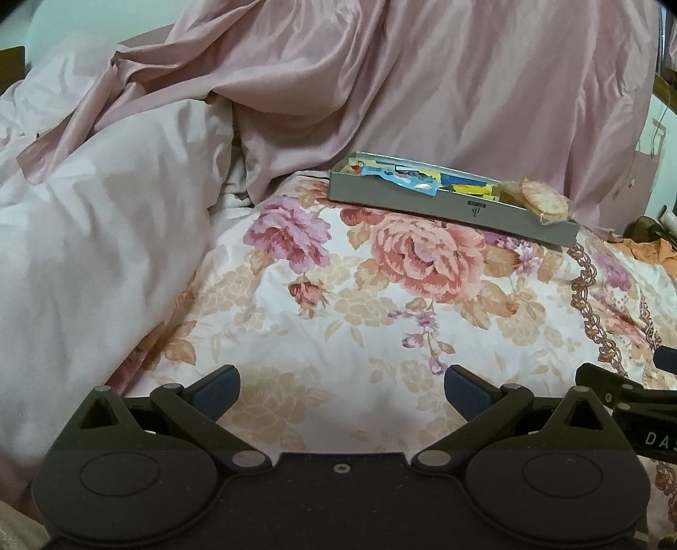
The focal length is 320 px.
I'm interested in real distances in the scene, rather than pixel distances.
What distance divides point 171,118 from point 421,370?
13.71 inches

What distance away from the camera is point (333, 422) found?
22.2 cm

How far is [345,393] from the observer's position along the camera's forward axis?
0.244 metres

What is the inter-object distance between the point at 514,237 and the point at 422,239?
13.2cm

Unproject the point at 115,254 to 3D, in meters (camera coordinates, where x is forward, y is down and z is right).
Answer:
(0.186, -0.027, -0.165)

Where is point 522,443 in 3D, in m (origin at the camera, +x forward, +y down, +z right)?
(0.059, 0.035, 0.042)

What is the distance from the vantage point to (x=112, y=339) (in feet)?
0.570

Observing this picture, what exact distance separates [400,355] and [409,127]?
48.3cm

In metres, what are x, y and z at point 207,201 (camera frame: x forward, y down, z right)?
(0.353, -0.111, -0.165)

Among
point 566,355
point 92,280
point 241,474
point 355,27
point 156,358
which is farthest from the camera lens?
point 355,27

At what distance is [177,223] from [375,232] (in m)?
0.220

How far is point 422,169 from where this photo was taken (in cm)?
56.4

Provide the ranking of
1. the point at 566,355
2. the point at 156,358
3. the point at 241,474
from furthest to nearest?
the point at 566,355, the point at 156,358, the point at 241,474

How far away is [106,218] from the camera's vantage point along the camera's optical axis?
0.179 meters

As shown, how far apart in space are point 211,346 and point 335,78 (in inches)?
16.54

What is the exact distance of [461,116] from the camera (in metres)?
0.537

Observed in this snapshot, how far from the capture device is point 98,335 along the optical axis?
164 mm

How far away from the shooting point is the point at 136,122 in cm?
22.1

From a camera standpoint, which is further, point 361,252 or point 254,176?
point 254,176

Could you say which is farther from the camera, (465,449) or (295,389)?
(295,389)

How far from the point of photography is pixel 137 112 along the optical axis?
0.265 m

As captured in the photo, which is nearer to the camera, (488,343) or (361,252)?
(488,343)

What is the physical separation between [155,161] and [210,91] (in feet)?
0.446
